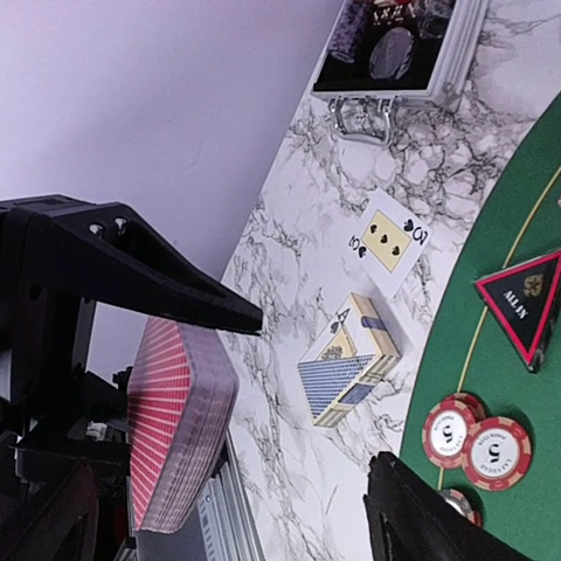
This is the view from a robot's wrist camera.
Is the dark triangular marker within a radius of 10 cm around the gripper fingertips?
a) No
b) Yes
a
